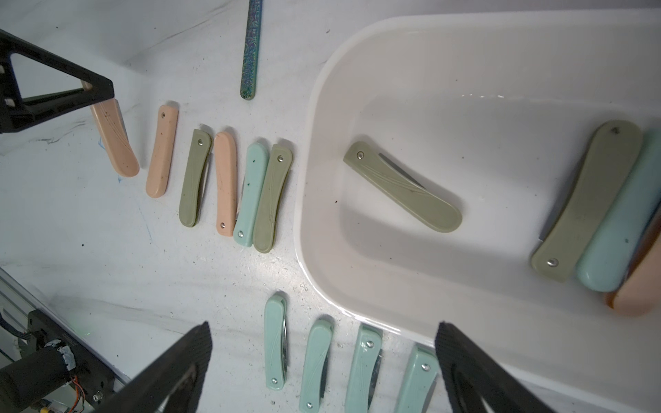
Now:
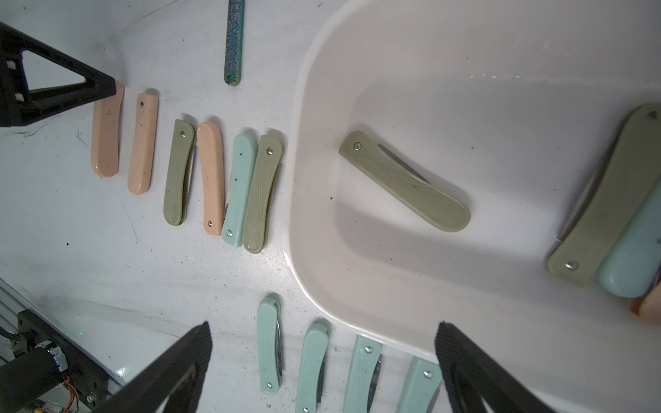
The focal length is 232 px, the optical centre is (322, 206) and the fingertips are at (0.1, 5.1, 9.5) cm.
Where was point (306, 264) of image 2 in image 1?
[315, 261]
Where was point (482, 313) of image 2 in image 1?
[475, 308]
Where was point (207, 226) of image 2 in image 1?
[219, 228]
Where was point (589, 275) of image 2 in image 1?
[568, 271]
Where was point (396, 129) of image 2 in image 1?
[395, 140]
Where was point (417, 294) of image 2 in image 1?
[416, 291]
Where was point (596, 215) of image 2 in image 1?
[572, 218]
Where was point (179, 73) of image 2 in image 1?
[199, 88]
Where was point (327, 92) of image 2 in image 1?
[335, 107]
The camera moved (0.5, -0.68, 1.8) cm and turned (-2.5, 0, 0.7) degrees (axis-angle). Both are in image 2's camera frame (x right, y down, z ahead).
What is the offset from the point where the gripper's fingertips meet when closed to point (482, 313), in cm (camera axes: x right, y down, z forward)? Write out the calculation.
Same point in image 1: (475, 308)
Lens distortion: small
With the camera's turn undone = (475, 308) rotated by (2.5, 0, -0.7) degrees = (473, 294)
Disparity in y = 294 - 313 = -19 px
Pixels from centre = 294 - 206 = 88 px
Depth = (focal length * move down - pixels from centre * move ahead) / disparity = (232 * (-0.68) - 88 * 1.8) / (-19) = (-157.76 - 158.4) / (-19) = -316.16 / (-19) = 16.6 cm
Right of the camera ≈ 11.5 cm
Down from the camera ≈ 7.2 cm
From the fingertips = (right, down, depth) - fingertips = (11.5, 7.2, 16.6) - (0.1, 5.1, 9.5) = (11.4, 2.1, 7.1) cm
Between the fingers? no
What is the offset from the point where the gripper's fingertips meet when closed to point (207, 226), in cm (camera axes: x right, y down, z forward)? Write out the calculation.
Same point in image 1: (219, 228)
Lens distortion: small
With the camera's turn undone = (219, 228) rotated by (2.5, 0, -0.7) degrees = (220, 219)
Disparity in x = 220 - 207 = 13 px
Pixels from centre = 220 - 322 = -102 px
Depth = (focal length * move right - pixels from centre * move ahead) / disparity = (232 * 0.5 - (-102) * 1.8) / 13 = (116 - (-183.6)) / 13 = 299.6 / 13 = 23.0 cm
Right of the camera = (x - centre x) * depth / focal length = (207 - 322) * 23.0 / 232 = -11.4 cm
Down from the camera = (y - centre y) * depth / focal length = (226 - 206) * 23.0 / 232 = 2.0 cm
From the fingertips = (right, down, depth) - fingertips = (-11.4, 2.0, 23.0) - (0.1, 5.1, 9.5) = (-11.5, -3.1, 13.5) cm
Between the fingers? no
